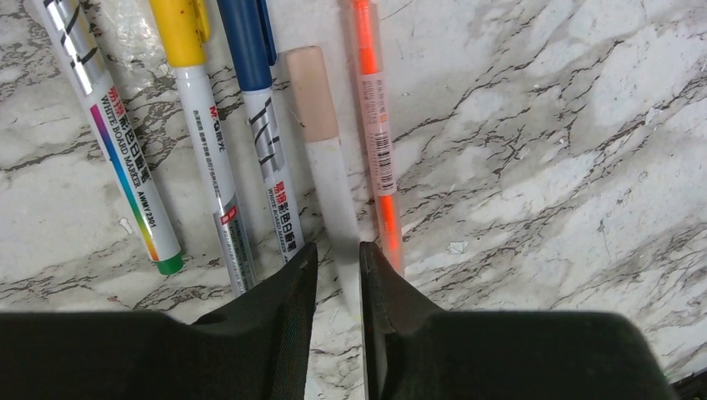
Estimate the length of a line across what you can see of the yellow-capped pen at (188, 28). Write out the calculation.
Real span ≈ 1.4 cm
Endpoints: (160, 35), (208, 24)
Apparent span = sqrt((208 - 160)^2 + (35 - 24)^2) = 49 px
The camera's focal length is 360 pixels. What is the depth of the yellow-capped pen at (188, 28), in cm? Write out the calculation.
Depth = focal length * real span / apparent span = 360 * 1.4 / 49 = 10.3 cm
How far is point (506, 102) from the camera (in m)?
0.157
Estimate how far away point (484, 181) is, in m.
0.173
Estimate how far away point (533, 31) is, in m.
0.146
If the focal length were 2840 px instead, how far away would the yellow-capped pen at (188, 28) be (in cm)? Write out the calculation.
Depth = focal length * real span / apparent span = 2840 * 1.4 / 49 = 81.1 cm
